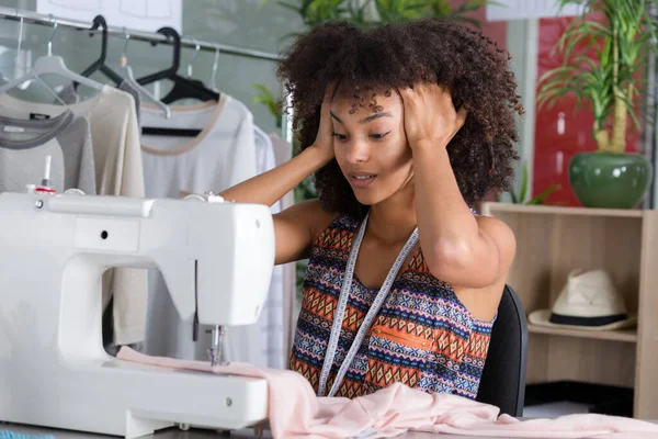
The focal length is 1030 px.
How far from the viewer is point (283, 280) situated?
3238 mm

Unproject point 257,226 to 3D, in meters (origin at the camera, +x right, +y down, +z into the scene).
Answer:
(-0.10, 0.01, 1.48)

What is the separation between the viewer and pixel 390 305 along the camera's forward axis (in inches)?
73.2

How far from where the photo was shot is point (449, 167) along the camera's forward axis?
182cm

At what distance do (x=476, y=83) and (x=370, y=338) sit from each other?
0.50 meters

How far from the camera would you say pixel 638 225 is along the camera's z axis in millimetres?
3680

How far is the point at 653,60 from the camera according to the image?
4.07m

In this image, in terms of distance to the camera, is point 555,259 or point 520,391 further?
point 555,259

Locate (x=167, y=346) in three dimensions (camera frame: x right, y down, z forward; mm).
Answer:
(-473, 370, 3006)

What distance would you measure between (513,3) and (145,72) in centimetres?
133

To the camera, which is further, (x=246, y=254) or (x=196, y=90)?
(x=196, y=90)

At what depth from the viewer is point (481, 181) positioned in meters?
2.02

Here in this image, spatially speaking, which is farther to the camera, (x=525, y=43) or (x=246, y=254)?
(x=525, y=43)

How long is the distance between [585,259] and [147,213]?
259 centimetres

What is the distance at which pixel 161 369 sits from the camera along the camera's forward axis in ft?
4.92

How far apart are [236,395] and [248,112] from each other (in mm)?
1696

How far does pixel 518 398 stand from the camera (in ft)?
6.12

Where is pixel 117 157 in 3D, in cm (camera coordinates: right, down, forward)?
(-55, -16, 266)

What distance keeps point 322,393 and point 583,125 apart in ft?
8.83

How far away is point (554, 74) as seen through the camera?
167 inches

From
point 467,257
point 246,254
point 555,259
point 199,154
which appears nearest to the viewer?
point 246,254

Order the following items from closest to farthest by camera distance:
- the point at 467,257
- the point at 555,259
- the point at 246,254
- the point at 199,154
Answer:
the point at 246,254 < the point at 467,257 < the point at 199,154 < the point at 555,259

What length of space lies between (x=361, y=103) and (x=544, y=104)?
8.76 ft
